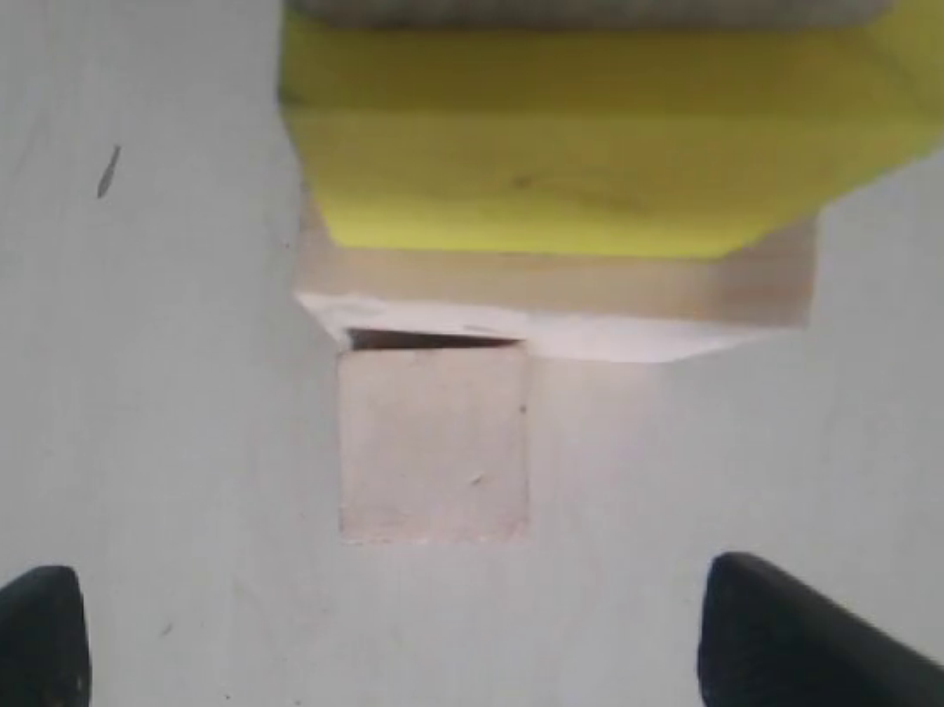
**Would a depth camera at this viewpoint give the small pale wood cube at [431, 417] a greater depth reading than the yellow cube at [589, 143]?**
yes

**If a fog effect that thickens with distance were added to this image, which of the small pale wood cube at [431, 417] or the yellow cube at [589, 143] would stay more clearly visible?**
the yellow cube

